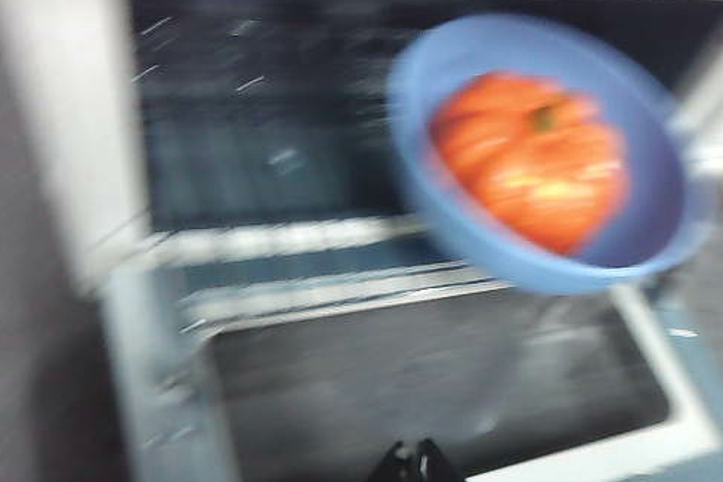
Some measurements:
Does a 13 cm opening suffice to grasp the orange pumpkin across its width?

Yes

